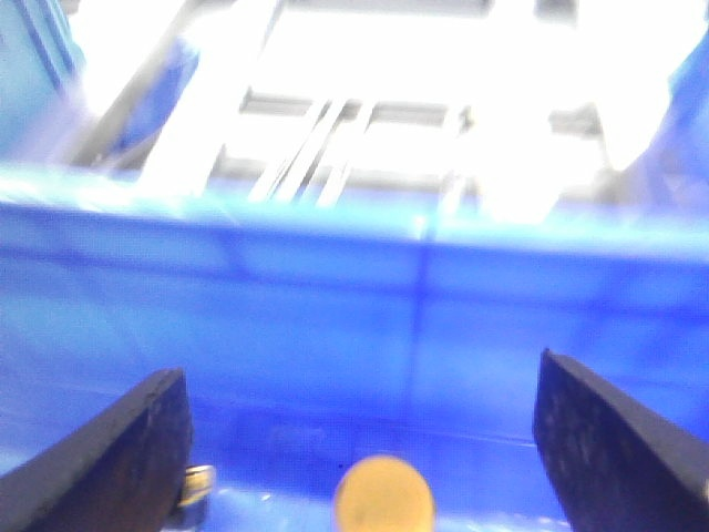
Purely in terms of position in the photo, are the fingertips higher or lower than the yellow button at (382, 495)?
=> The fingertips are higher in the photo.
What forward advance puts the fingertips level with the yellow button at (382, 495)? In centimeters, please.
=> About 8.2 cm, forward only.
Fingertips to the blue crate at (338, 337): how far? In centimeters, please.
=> roughly 14.4 cm
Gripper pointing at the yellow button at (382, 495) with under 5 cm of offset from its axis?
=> No.
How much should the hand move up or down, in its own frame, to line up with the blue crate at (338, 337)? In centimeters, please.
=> Shift 5.8 cm down.
